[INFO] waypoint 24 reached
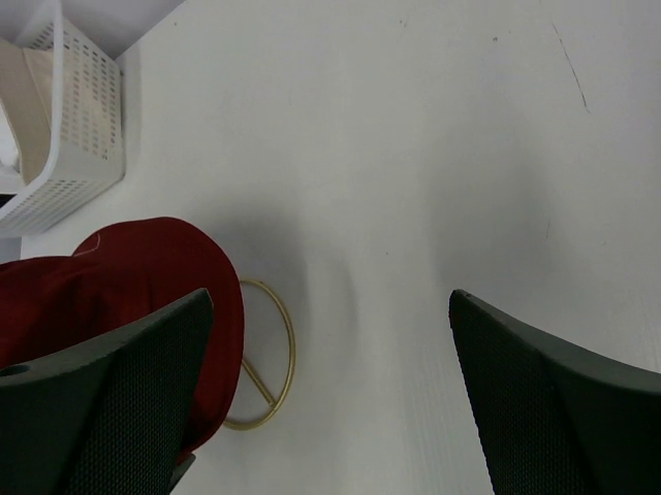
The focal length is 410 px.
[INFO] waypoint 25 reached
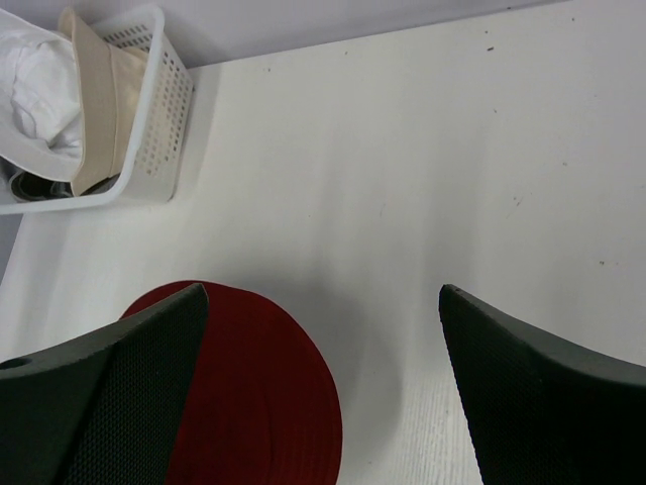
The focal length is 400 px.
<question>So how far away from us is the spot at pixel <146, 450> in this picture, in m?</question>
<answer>I'd say 0.100 m.</answer>
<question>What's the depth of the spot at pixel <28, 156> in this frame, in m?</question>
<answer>It's about 0.534 m away.</answer>
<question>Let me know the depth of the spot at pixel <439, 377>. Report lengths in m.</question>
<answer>0.344 m, roughly.</answer>
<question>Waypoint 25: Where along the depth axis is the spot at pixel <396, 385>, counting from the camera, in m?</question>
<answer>Around 0.358 m.</answer>
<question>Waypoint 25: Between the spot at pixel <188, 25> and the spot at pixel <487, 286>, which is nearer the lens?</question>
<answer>That would be the spot at pixel <487, 286>.</answer>
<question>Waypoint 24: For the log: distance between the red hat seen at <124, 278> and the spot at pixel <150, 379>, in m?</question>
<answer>My estimate is 0.139 m.</answer>
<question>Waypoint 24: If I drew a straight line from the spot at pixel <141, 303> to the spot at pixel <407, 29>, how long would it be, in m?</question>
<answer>0.293 m</answer>
